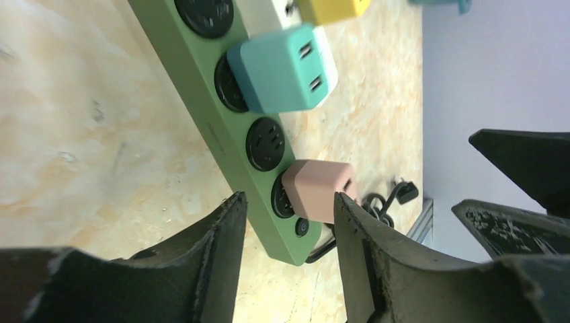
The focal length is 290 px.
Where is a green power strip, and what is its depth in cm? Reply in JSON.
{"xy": [242, 134], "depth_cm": 17.9}
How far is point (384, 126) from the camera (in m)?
0.44
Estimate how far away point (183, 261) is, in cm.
6.6
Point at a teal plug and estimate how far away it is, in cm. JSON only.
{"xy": [275, 62], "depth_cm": 14.2}
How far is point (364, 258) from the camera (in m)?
0.09
